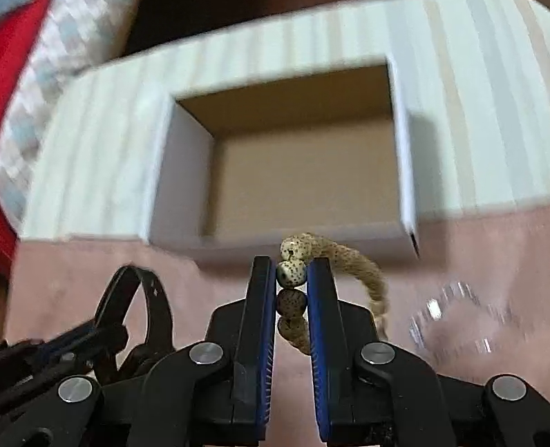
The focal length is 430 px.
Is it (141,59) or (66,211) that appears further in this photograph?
(141,59)

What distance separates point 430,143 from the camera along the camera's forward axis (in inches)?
11.89

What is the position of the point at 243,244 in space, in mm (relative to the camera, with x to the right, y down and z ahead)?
(-19, 13, 264)

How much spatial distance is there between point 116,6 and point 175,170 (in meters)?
0.426

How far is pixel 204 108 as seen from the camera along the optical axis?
13.08 inches

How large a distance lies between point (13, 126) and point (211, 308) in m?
0.377

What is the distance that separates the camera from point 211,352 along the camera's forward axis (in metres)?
0.081

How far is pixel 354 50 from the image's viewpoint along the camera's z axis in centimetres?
35.1

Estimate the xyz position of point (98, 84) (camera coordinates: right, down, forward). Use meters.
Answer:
(-0.221, -0.165, 0.476)

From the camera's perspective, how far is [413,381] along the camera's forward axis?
6.9cm

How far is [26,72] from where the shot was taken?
507 millimetres

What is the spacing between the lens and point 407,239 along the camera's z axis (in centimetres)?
24.6

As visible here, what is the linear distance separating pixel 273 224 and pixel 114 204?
0.173 metres

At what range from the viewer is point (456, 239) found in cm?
27.6

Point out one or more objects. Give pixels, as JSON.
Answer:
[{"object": "clear bracelet", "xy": [459, 320]}, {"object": "tan beaded bracelet", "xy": [349, 255]}]

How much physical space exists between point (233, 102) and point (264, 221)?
9.6 centimetres

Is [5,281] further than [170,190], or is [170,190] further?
[5,281]

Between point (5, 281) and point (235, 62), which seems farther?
point (5, 281)
